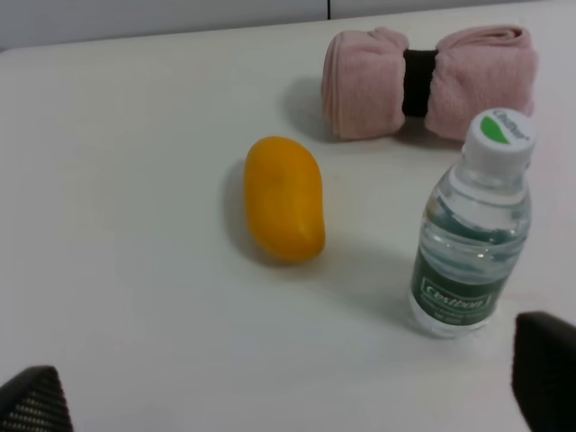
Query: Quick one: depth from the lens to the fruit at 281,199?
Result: Approx. 44.4 cm
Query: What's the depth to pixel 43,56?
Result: Approx. 69.7 cm
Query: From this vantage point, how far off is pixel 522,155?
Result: Approx. 27.2 cm
